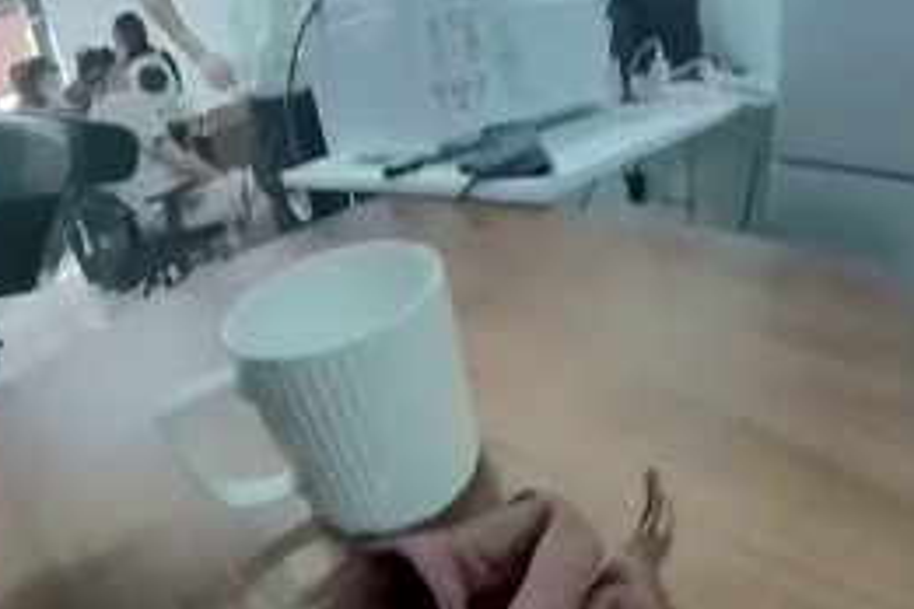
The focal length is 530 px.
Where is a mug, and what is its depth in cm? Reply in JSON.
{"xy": [362, 390], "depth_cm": 18.9}
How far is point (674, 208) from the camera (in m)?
1.633
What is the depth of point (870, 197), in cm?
80.4
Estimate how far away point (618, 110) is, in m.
0.947
